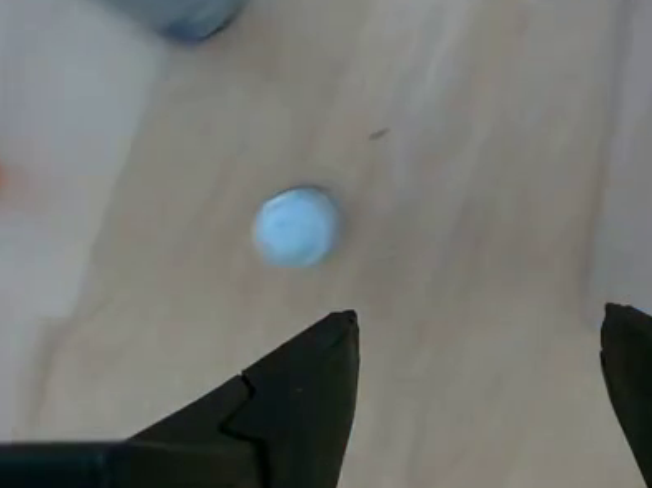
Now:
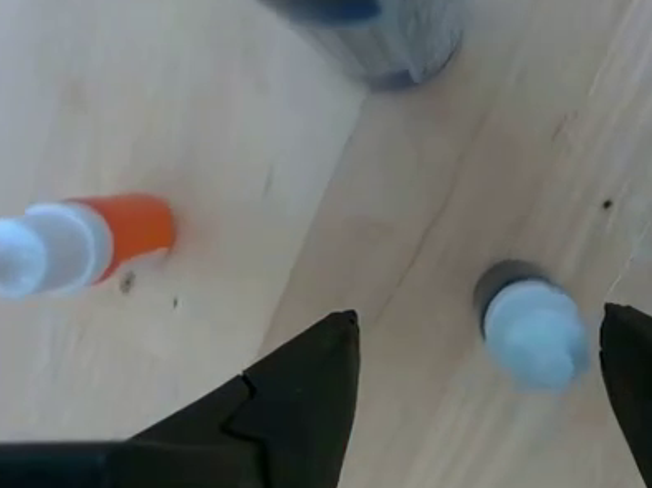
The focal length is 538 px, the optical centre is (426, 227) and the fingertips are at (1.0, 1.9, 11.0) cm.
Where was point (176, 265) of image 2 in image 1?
out of view
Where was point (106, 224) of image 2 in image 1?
out of view
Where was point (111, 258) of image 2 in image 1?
out of view
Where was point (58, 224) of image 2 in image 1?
out of view
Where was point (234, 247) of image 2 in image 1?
[49, 187]
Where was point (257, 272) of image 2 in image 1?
[73, 209]
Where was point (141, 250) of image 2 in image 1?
out of view
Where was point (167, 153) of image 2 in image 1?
out of view
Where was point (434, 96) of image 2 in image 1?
[226, 48]
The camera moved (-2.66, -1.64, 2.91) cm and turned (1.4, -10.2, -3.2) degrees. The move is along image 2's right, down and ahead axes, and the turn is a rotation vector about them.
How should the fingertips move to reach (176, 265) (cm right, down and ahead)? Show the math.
In image 1: out of view, so can't triangulate
Estimated depth ≈ 12.8 cm
Right of the camera = (x − centre x) × depth ÷ focal length = (176 − 426) × 12.8 ÷ 538 = -5.9 cm
Down from the camera = (y − centre y) × depth ÷ focal length = (265 − 227) × 12.8 ÷ 538 = 0.9 cm
Offset = (right, down, depth) − fingertips = (-5.9, 0.9, 12.8) − (1.0, 1.9, 11.0) = (-6.9, -1.0, 1.8) cm
Would closing now pinch that exact spot? no
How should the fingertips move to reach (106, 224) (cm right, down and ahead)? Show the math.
In image 1: out of view, so can't triangulate
Estimated depth ≈ 10.7 cm
Right of the camera = (x − centre x) × depth ÷ focal length = (106 − 426) × 10.7 ÷ 538 = -6.4 cm
Down from the camera = (y − centre y) × depth ÷ focal length = (224 − 227) × 10.7 ÷ 538 = -0.1 cm
Offset = (right, down, depth) − fingertips = (-6.4, -0.1, 10.7) − (1.0, 1.9, 11.0) = (-7.4, -2.0, -0.3) cm
Would closing now pinch that exact spot? no
